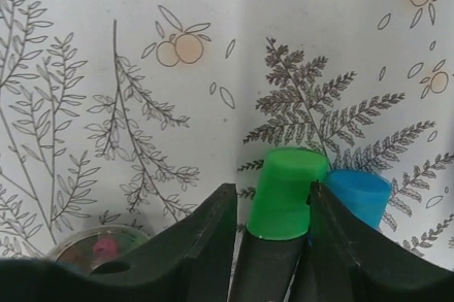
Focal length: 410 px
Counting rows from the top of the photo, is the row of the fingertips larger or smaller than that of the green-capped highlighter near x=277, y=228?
smaller
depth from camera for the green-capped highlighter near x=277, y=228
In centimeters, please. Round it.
15 cm
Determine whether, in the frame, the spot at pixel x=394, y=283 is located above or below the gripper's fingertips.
below
